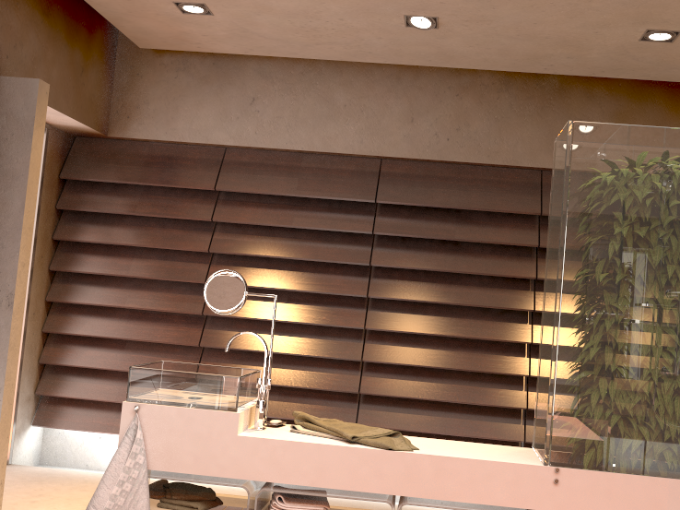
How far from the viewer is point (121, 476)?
9.44 ft

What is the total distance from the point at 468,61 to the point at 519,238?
107 cm

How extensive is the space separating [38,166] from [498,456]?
2.46m

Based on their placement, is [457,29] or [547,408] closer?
[547,408]

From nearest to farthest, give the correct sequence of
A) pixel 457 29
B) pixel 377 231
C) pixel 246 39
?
pixel 457 29 < pixel 246 39 < pixel 377 231

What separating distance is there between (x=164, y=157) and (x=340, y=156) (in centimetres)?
110

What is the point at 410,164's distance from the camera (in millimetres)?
5006

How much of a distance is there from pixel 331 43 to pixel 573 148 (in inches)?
79.7

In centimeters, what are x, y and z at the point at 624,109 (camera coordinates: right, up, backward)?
(170, 87, -480)

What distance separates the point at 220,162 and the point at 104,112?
2.54 ft

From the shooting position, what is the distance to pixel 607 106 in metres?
4.81

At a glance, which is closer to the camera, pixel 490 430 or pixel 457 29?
pixel 457 29

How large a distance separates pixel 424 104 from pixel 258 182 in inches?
43.9

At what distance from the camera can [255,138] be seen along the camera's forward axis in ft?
16.6

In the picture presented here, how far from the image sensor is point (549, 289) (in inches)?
117

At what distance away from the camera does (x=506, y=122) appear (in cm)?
488

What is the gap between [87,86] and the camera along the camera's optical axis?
15.9 ft

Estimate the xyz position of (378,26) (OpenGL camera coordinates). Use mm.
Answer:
(194, 1155, -4114)

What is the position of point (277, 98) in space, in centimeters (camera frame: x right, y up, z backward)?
(-38, 97, -507)

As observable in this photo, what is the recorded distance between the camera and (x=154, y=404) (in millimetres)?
2965

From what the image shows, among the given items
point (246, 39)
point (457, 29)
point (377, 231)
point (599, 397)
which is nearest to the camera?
point (599, 397)

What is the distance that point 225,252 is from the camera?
196 inches

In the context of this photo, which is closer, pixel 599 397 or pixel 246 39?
pixel 599 397
